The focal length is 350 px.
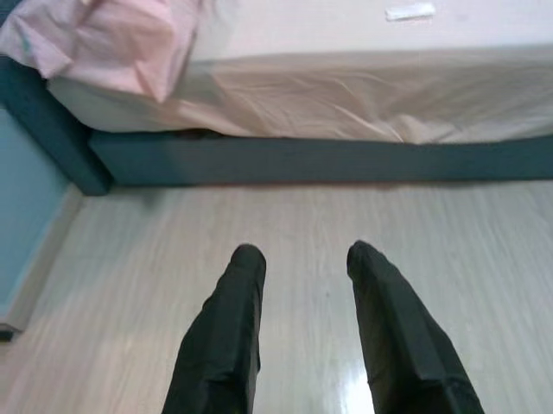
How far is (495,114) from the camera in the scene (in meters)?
0.775

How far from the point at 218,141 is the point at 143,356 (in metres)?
0.519

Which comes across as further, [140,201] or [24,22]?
[140,201]

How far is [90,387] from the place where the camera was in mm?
749

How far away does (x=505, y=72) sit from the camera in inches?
27.76

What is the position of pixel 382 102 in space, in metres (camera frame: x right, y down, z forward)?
(0.219, -0.220, 0.762)

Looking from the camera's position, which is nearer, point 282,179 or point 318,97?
point 318,97

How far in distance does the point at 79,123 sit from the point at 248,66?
461 mm

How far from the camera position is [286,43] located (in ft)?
2.360

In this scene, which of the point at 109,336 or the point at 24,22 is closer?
the point at 24,22

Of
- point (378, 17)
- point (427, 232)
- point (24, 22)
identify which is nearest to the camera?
point (24, 22)

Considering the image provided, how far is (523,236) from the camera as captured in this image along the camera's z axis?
0.886 meters

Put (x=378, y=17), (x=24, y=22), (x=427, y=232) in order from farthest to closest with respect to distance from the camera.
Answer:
(x=427, y=232)
(x=378, y=17)
(x=24, y=22)

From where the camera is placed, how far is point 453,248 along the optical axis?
2.883 ft

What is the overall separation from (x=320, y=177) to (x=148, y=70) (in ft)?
1.677

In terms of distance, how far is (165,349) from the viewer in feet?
2.558

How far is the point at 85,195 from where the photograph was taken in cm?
103.8

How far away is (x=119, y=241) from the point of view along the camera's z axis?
3.120 feet

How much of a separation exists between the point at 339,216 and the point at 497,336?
1.458ft

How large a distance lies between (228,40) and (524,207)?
86.3 cm

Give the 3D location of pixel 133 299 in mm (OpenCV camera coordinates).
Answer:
(-358, 233, 853)

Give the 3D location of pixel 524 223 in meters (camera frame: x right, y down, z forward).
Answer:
(0.631, 0.051, 0.910)

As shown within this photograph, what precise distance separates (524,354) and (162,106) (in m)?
0.925
